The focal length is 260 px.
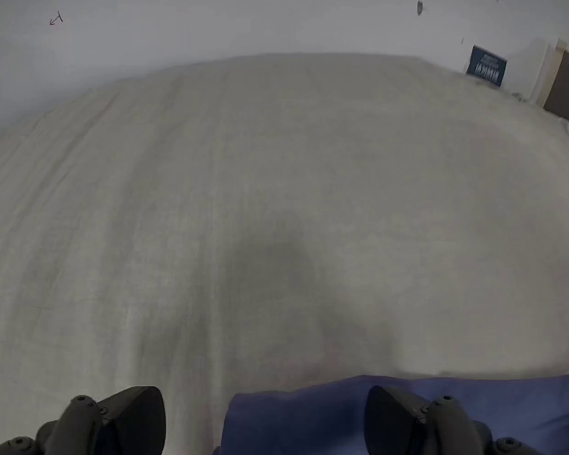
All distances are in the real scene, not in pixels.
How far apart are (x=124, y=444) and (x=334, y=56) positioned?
0.712 m

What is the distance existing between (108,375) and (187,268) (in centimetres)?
8.2

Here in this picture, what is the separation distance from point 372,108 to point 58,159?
1.418ft

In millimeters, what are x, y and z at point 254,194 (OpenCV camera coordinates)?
(-22, -25, 197)

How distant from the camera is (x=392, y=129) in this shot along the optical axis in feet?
0.914

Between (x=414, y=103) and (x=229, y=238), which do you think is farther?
(x=414, y=103)

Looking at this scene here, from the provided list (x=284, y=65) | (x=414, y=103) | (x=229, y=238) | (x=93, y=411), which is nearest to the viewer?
(x=93, y=411)

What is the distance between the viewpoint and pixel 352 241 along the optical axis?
171 mm

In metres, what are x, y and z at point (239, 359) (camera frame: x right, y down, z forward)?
(-0.023, 0.067, 0.120)

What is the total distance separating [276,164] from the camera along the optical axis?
0.733 feet

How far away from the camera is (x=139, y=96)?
0.386 meters

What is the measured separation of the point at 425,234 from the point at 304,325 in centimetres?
11.5

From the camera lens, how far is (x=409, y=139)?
0.267m

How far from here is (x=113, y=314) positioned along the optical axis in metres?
0.131

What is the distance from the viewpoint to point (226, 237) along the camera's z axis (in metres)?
0.170

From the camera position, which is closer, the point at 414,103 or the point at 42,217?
the point at 42,217

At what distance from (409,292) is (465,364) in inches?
2.32

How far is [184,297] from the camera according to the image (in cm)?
14.1

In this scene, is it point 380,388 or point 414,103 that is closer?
point 380,388

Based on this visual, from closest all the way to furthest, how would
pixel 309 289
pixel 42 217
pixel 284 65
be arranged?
1. pixel 309 289
2. pixel 42 217
3. pixel 284 65

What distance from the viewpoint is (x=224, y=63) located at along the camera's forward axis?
49.8cm

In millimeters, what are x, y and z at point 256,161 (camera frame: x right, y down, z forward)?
(-24, -60, 227)

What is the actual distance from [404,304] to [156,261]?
0.526 feet
